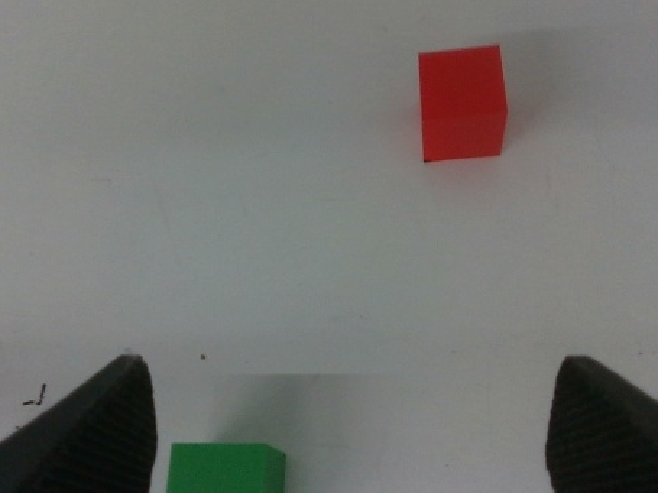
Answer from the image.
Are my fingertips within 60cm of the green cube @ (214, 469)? yes
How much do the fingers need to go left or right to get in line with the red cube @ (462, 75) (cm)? 8.2 to the right
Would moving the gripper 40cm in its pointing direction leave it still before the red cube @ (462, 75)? no
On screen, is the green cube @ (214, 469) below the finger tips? yes
